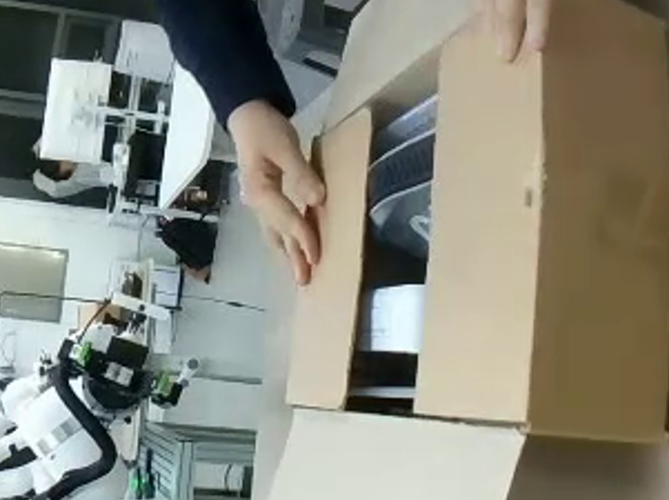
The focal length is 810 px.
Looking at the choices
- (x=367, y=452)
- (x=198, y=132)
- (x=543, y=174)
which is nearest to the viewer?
(x=543, y=174)

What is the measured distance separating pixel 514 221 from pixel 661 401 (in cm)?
12.4

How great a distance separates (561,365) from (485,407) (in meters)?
0.042

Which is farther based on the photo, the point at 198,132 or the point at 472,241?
the point at 198,132

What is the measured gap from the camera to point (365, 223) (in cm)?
60.7

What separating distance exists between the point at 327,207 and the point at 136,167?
162.16 inches

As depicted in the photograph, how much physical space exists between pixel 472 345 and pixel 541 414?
54mm

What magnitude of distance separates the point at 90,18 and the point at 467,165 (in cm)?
521.9

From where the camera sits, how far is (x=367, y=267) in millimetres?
610

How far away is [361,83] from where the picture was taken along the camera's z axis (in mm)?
672

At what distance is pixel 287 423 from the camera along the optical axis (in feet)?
3.208

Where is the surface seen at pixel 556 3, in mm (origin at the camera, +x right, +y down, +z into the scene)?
(119, -135, 413)

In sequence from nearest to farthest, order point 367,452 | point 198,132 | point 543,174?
point 543,174, point 367,452, point 198,132

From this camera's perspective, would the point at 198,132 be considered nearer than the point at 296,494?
No

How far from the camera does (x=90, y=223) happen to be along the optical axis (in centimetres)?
489.7

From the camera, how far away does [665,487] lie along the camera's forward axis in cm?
39.6

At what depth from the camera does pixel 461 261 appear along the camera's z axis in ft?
1.391

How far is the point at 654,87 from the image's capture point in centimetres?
43.4

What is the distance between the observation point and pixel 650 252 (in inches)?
16.19

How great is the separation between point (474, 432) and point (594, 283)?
0.099 metres

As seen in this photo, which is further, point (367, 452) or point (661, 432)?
point (367, 452)

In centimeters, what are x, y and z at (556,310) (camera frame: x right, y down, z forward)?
(10.7, 2.7, 37.9)

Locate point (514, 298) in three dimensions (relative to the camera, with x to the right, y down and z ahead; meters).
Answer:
(0.088, 0.022, 0.387)
